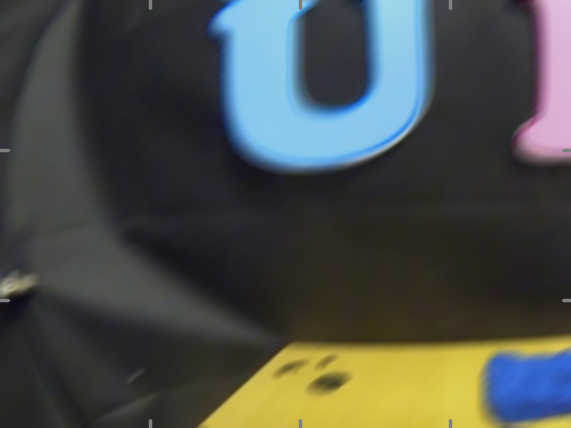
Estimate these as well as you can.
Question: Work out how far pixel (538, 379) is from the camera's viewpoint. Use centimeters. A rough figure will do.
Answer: 38 centimeters

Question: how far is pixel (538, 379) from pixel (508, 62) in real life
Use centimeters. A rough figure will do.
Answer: 46 centimeters

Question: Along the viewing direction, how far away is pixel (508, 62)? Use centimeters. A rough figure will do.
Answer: 42 centimeters

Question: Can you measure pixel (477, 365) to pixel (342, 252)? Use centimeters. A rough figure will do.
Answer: 28 centimeters

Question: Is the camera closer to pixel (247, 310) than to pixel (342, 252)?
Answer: no

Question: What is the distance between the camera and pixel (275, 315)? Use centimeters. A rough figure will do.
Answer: 71 centimeters

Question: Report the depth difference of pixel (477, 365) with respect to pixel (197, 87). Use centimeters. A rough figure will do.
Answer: -9 centimeters

